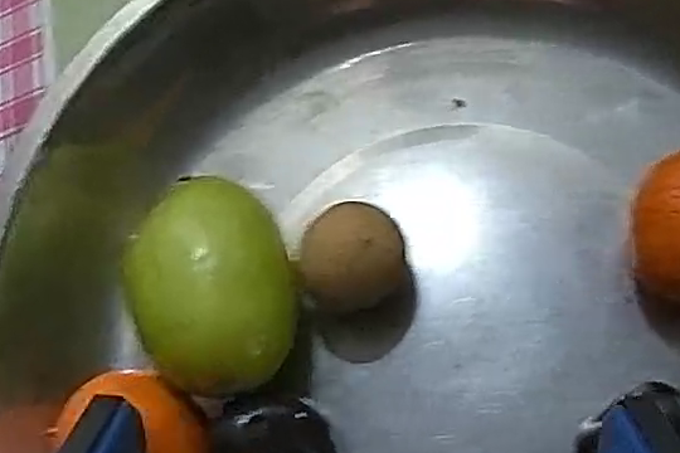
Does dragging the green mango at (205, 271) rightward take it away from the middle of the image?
No
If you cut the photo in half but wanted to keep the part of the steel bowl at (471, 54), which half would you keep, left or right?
Right
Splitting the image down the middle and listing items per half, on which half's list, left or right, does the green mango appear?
Left
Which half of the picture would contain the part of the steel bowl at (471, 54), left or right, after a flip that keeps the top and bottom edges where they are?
Left
